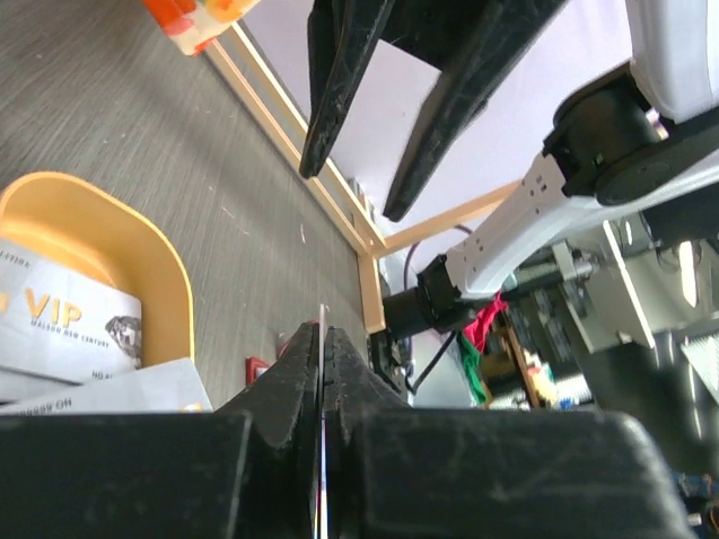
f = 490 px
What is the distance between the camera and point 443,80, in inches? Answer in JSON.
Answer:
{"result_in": 6.2}
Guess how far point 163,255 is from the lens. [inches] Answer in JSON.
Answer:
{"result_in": 9.8}
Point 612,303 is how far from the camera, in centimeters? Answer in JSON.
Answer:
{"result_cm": 122.1}
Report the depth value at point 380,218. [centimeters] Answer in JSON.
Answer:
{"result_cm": 93.0}
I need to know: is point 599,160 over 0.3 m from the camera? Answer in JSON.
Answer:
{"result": true}
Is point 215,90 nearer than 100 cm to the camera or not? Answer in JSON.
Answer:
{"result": true}
